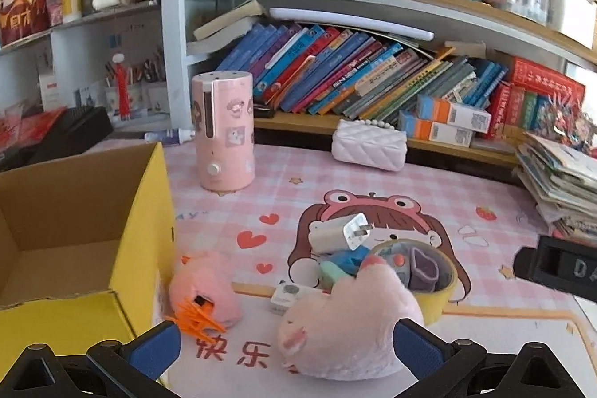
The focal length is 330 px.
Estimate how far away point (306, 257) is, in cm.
35.9
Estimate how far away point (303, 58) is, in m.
0.573
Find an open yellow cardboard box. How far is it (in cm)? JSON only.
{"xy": [66, 221], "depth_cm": 34.2}
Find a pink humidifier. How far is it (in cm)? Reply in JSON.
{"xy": [224, 136], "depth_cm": 41.0}
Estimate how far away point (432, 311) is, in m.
0.273
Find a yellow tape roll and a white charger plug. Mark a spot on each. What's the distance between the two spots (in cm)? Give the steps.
Yellow tape roll: at (434, 287), depth ~ 28.9 cm
White charger plug: at (343, 234), depth ~ 32.0 cm
Difference in the image plane ~ 9.8 cm
Depth difference = 32.0 - 28.9 = 3.1 cm
Distance = sqrt(difference in the image plane**2 + depth difference**2) = sqrt(9.8**2 + 3.1**2) = 10.3 cm
